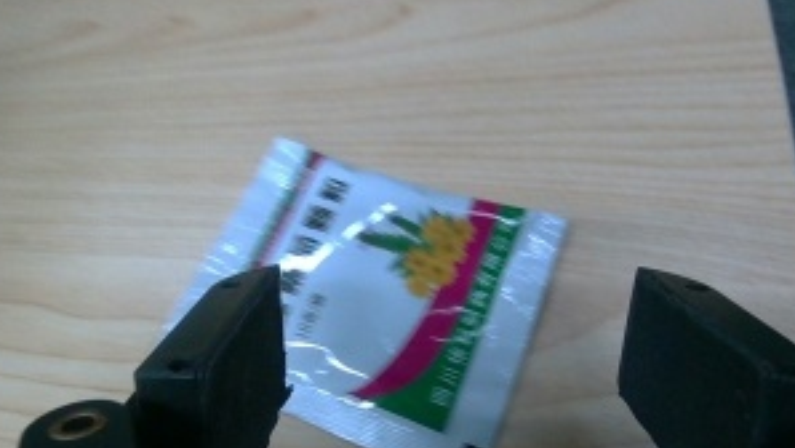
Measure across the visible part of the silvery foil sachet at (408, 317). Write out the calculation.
True size ≈ 8.8 cm
Edge pixels: (211, 250), (522, 356)
Size in pixels = sqrt((522 - 211)^2 + (356 - 250)^2) = 329 px
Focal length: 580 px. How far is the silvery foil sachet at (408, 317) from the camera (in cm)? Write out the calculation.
Distance = focal length * true size / size in pixels = 580 * 8.8 / 329 = 15.5 cm
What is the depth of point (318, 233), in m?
0.15
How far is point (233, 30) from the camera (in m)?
0.20
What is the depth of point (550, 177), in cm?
15.4
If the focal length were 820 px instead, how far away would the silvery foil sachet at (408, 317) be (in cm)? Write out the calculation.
Distance = focal length * true size / size in pixels = 820 * 8.8 / 329 = 21.9 cm
